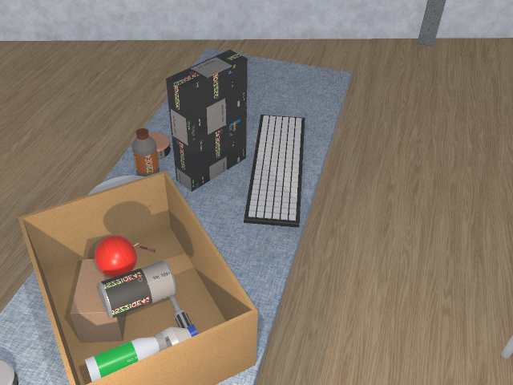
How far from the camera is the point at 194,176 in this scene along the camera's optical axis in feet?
4.239

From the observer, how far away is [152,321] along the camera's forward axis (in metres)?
1.036

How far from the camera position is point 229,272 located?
919 millimetres

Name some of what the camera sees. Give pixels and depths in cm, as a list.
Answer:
- can (137, 289): 90.6 cm

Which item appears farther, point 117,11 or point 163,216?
point 117,11

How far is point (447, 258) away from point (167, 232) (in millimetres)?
1266

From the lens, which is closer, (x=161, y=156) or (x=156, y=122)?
(x=161, y=156)

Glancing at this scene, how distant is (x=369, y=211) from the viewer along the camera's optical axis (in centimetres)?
222.2

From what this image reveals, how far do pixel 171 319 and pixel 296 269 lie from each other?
0.995 metres

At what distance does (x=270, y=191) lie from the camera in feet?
4.269

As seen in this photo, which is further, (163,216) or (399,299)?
(399,299)

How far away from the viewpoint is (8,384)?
90.1 cm

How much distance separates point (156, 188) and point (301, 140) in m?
0.495

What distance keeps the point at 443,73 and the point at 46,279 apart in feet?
8.703

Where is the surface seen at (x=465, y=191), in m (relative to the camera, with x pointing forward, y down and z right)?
(2.330, -0.005, 0.921)

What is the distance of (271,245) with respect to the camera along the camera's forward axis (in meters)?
1.194

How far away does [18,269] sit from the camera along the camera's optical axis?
76.76 inches

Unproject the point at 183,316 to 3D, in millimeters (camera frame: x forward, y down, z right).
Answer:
(1019, 239, -142)
